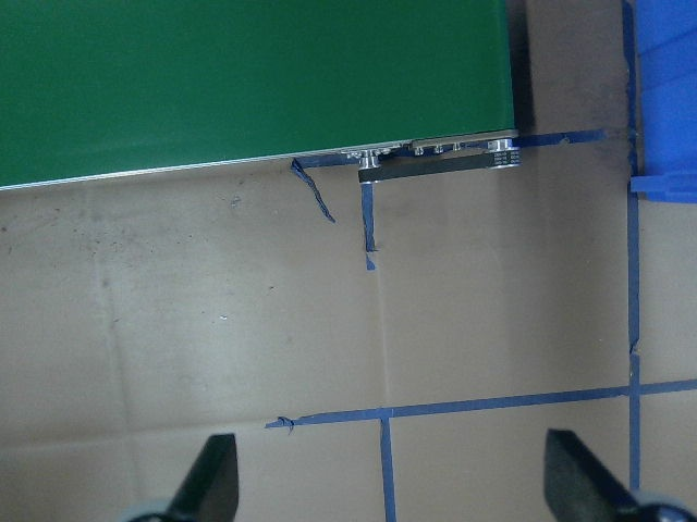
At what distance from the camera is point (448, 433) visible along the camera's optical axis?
18.93 inches

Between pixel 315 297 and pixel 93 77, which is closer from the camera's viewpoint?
pixel 93 77

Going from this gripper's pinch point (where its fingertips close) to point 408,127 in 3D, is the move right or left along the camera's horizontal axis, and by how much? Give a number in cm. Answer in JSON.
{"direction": "right", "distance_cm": 3.1}

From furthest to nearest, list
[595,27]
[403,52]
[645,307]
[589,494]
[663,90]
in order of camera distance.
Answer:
[645,307] > [595,27] > [663,90] > [403,52] > [589,494]

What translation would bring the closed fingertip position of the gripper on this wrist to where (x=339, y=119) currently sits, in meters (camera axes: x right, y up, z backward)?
(-0.020, 0.163, -0.214)

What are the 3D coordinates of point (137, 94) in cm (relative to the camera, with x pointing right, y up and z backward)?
(-15.6, 12.3, -37.2)

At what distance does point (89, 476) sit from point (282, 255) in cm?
28.7

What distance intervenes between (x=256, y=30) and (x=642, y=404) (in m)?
0.472

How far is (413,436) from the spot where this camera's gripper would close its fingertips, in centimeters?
34.2

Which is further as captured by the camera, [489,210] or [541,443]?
[541,443]

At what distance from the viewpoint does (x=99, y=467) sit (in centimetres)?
48.4

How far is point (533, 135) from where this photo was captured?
1.457ft

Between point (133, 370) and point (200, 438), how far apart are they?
0.091m

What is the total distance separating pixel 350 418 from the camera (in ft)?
1.570

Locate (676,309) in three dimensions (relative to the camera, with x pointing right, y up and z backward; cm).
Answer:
(30.1, -4.5, -46.6)

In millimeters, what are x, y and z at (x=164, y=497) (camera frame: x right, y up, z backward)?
(-180, -229, -488)

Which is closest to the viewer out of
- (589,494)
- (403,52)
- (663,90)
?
(589,494)

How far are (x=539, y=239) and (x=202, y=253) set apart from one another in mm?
305

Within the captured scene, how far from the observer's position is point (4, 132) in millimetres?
374

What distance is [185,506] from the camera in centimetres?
11.1

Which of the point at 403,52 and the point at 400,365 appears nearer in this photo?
the point at 403,52

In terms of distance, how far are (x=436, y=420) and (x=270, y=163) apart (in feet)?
0.928

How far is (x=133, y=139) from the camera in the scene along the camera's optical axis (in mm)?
375

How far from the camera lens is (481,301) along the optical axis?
464mm

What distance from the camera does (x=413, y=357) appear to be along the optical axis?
47.1 centimetres

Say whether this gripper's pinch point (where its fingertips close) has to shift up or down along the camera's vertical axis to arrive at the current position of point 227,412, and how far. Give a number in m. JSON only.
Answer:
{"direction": "down", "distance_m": 0.085}

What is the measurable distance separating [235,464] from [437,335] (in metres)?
0.340
